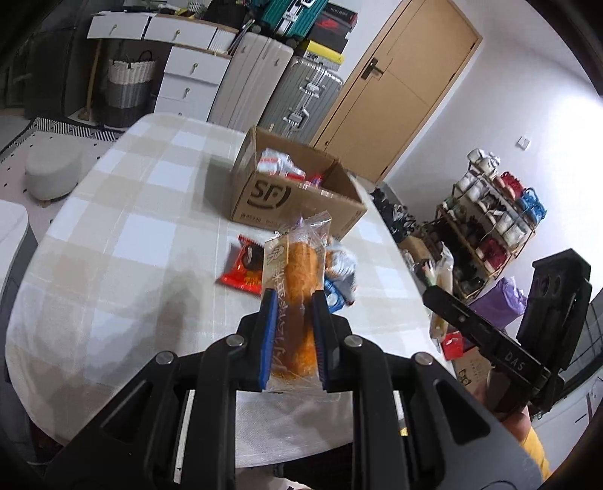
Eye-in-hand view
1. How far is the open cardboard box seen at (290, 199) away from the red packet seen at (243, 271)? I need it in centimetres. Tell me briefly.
Roughly 11.4 cm in a straight line.
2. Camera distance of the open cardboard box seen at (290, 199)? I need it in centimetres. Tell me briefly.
Around 31.2 cm.
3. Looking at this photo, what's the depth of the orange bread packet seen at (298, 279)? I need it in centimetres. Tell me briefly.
I'd estimate 12.7 cm.
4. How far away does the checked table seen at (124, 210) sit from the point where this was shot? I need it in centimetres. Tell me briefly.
Somewhere near 25.3 cm.
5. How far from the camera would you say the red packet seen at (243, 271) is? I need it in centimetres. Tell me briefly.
27.2 cm.
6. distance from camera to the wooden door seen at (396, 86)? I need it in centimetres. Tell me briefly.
That's 190.9 cm.
